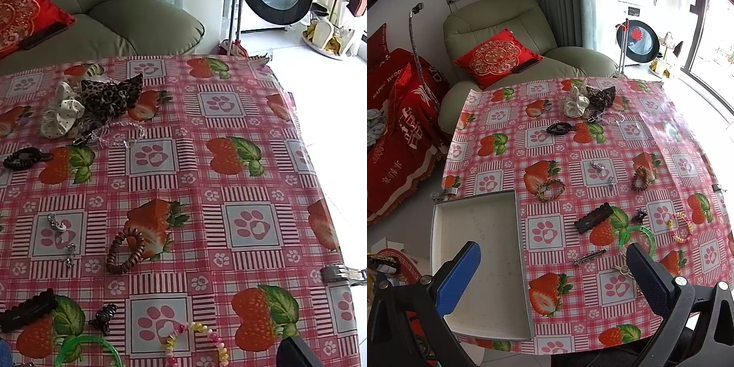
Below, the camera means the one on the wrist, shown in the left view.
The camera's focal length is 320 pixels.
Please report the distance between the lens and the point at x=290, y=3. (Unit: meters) 1.513
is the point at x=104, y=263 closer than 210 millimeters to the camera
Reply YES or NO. NO.
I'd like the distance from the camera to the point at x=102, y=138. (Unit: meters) 0.487
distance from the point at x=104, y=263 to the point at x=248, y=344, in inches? 7.8
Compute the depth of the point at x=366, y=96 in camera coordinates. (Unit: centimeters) 170.9
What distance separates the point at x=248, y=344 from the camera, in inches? 12.4
